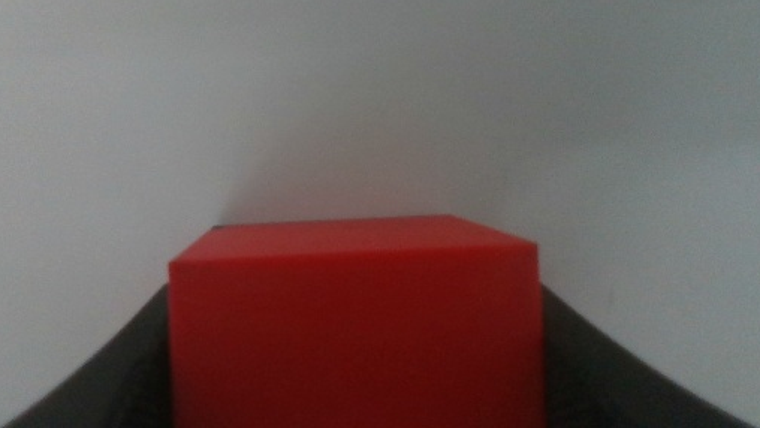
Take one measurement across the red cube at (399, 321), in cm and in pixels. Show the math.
True size ≈ 5.3 cm
Edges: (169, 321), (540, 321)
Size in pixels = 540 - 169 = 371 px
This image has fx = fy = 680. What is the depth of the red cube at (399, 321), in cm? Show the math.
Distance = focal length × true size / size in pixels = 680 × 5.3 / 371 = 9.7 cm
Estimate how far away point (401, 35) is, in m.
0.152
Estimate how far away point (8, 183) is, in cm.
14.8
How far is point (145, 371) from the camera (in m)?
0.088
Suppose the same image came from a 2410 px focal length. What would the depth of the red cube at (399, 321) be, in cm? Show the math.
Distance = focal length × true size / size in pixels = 2410 × 5.3 / 371 = 34.4 cm
